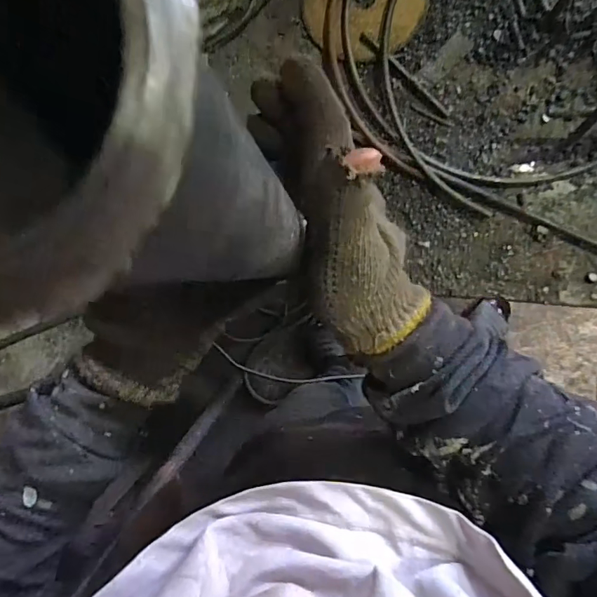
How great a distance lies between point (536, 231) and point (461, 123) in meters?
0.093

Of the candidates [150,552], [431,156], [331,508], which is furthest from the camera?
[431,156]

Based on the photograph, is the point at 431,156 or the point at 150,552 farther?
the point at 431,156

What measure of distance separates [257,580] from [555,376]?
46.55 inches

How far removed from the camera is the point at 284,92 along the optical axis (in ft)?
0.855

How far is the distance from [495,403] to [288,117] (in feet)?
0.659

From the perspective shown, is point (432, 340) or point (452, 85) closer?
point (432, 340)

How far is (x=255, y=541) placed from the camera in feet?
0.856

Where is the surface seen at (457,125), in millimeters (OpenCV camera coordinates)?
(114, -125, 325)

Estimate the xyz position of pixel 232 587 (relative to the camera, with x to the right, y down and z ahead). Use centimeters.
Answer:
(-3.5, 15.1, 24.4)

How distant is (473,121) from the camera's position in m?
0.324

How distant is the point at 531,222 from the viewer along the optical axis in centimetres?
32.1

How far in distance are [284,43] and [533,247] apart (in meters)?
0.234

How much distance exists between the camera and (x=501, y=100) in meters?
0.320

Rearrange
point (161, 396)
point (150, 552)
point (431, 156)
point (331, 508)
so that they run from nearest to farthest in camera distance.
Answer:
point (150, 552) < point (331, 508) < point (161, 396) < point (431, 156)

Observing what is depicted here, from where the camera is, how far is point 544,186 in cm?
32.2

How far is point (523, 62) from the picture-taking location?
1.039ft

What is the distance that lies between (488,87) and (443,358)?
202 mm

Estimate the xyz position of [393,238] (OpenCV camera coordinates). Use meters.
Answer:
(0.051, -0.033, 0.243)

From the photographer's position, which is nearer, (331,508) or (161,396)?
(331,508)

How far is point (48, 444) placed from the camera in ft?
0.885

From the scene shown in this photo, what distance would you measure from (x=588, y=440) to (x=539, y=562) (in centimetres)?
7.0

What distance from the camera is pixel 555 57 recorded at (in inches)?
12.36
